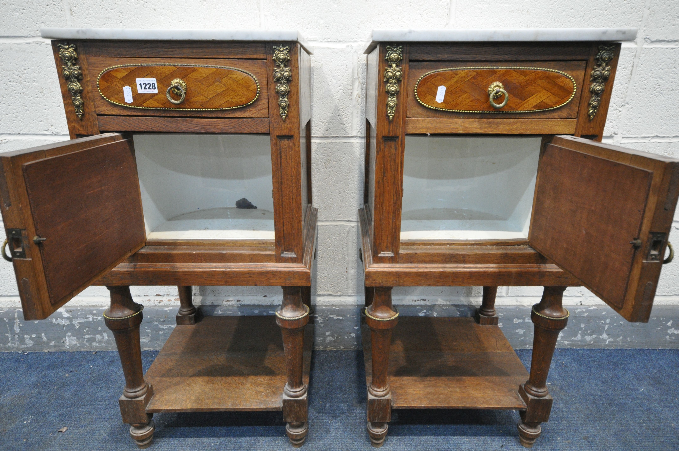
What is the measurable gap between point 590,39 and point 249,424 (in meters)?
1.39

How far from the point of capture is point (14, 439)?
131 cm

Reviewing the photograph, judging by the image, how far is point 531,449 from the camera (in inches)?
50.8

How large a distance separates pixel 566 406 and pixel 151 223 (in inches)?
57.1

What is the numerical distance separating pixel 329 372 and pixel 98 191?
107 centimetres

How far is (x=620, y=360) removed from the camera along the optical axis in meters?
1.71

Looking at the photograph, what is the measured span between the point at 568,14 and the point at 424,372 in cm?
127

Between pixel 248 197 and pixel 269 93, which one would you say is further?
pixel 248 197

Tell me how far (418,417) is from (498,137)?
0.92 m

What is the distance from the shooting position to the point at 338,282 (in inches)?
67.6

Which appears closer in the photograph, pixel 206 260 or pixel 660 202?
pixel 660 202

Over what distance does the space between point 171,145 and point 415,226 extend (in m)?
0.75

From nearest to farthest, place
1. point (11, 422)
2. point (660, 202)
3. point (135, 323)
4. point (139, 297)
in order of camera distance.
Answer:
point (660, 202) → point (135, 323) → point (11, 422) → point (139, 297)

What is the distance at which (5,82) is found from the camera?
4.82ft

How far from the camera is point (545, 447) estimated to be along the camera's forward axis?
1.29 metres

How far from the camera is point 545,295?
1.15 m

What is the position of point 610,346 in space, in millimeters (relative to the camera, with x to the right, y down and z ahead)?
(1127, 502, 1788)

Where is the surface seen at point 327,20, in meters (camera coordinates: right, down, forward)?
(-0.04, -0.67, 1.41)

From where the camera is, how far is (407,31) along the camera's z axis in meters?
0.89

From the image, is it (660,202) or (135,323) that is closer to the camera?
(660,202)

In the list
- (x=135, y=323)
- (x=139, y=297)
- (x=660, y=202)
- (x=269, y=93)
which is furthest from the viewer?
(x=139, y=297)

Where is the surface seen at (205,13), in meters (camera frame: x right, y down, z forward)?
(-0.44, -0.69, 1.40)

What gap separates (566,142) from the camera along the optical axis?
925 mm
